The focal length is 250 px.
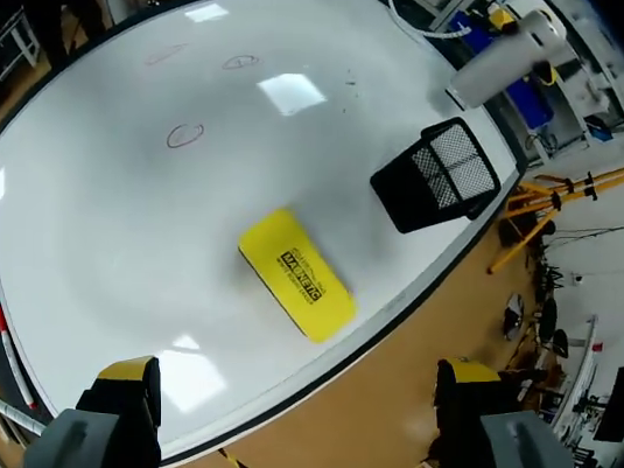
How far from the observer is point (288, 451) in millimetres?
834

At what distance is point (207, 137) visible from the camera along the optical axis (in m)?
0.219

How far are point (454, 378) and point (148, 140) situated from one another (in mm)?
301

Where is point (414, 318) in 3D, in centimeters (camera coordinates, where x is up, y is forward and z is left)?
(-41.5, 112.4, -52.9)

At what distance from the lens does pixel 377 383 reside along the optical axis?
101.0 centimetres

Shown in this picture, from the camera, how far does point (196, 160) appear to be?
0.697 feet

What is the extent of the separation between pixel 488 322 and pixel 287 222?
5.688 ft

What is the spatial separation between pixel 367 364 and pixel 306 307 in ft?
3.378

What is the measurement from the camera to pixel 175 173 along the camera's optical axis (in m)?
0.205

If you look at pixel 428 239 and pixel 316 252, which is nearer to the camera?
pixel 316 252

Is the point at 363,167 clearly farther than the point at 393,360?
No

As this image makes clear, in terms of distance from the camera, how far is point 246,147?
227 millimetres

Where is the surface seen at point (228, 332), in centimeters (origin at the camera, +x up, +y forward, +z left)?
(-8.4, 19.3, 7.3)

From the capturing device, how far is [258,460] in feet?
2.575

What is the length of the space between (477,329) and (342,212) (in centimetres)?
157.3

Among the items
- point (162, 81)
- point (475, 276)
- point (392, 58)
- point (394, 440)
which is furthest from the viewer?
point (475, 276)

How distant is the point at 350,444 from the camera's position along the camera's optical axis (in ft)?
2.991

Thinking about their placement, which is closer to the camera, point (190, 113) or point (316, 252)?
point (316, 252)

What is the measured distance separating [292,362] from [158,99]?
0.318 m

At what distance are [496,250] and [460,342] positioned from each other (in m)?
0.719

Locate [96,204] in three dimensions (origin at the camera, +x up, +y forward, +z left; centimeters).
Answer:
(3.6, 17.7, 21.6)

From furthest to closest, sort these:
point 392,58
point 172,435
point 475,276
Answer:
1. point 475,276
2. point 392,58
3. point 172,435

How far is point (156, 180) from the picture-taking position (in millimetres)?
199
